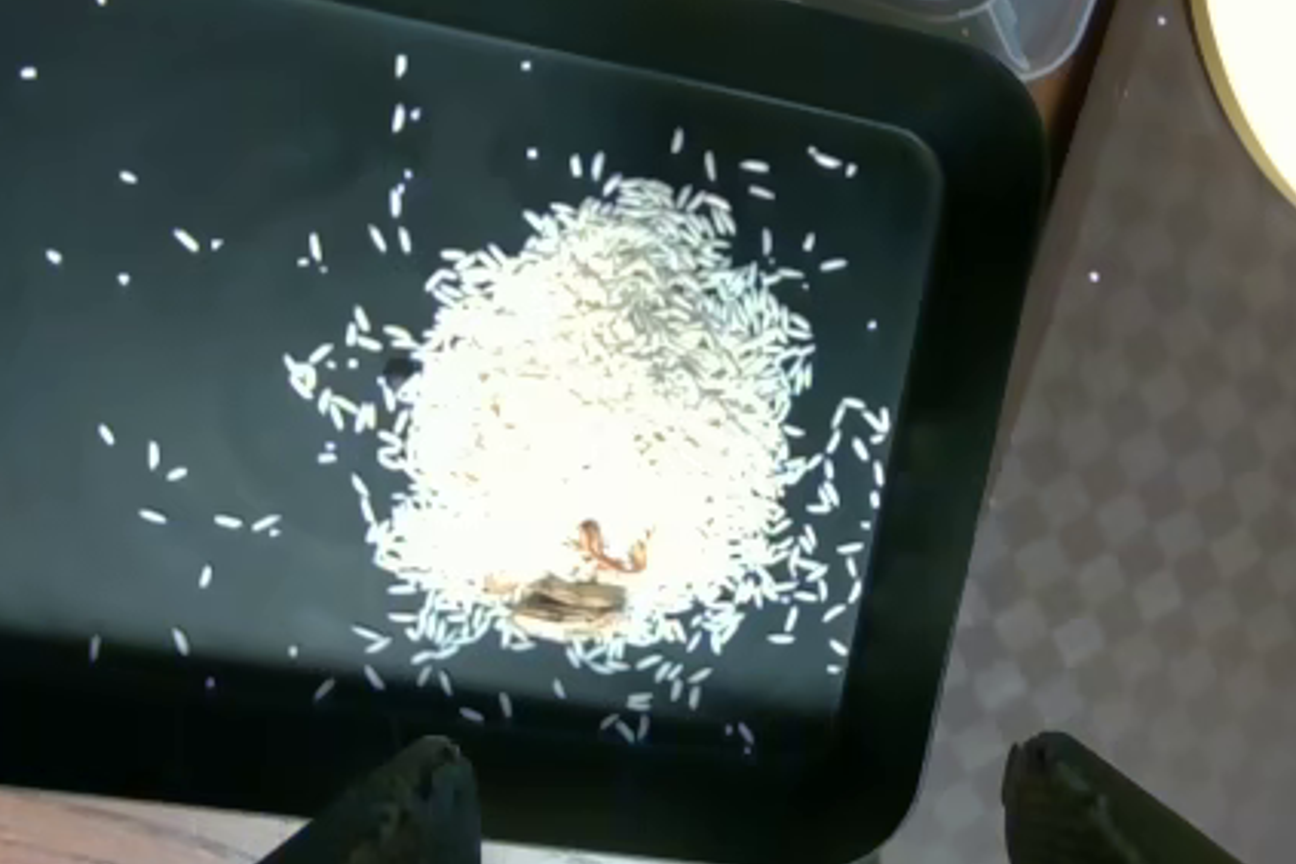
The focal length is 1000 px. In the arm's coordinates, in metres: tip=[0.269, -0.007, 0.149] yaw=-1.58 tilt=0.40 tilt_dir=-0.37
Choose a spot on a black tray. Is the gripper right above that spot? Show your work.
Black tray: at (212, 87)
Going straight down, the gripper lands at: (639, 519)
Gap right in the picture ≈ -0.097 m
Gap up in the picture ≈ 0.100 m
Picture right, in the arm's axes = (cos(yaw), sin(yaw)) = (cos(-1.58), sin(-1.58)) = (-0.009, -1.000)
Picture up, in the arm's axes = (-sin(yaw), cos(yaw)) = (1.000, -0.009)
Move = gap right × picture right + gap up × picture up = -0.097 × (-0.009, -1.000) + 0.100 × (1.000, -0.009) = (0.101, 0.096) m
New position = tip + move = (0.269, -0.007) + (0.101, 0.096) = (0.370, 0.089) m
Distance to move = √(0.101² + 0.096²) = 0.139 m
Lined up (within 0.02 m)? 0.139 ≥ 0.02, so no
